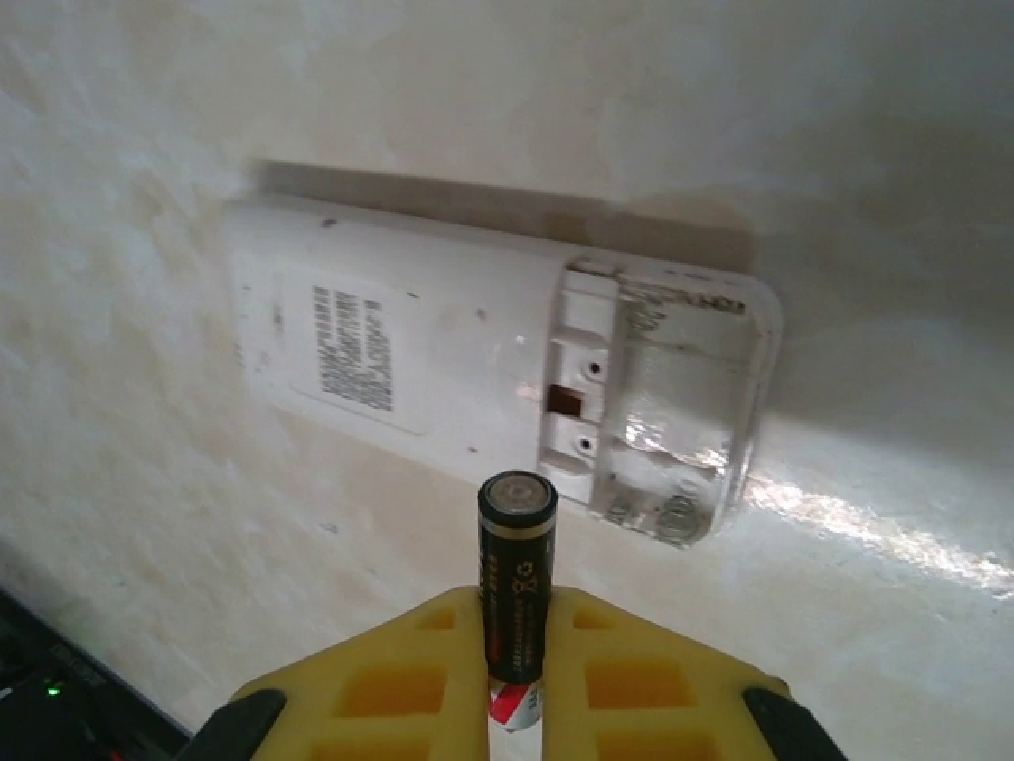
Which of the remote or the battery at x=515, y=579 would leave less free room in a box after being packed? The remote.
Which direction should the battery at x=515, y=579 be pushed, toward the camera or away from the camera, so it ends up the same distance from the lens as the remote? Away from the camera.
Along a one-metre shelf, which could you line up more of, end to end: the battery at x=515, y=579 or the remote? The battery.
